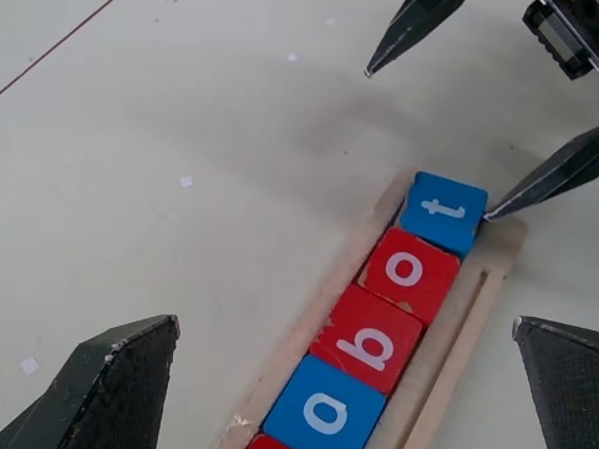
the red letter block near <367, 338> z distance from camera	0.168 meters
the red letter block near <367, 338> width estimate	0.030 meters
